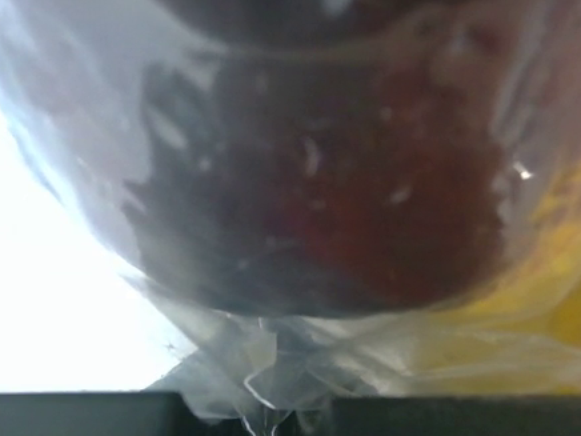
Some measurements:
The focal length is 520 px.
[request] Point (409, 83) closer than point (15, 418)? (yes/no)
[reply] no
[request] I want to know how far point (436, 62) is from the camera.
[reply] 92 millimeters
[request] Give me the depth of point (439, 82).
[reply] 93 millimeters
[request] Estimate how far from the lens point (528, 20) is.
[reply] 91 millimeters
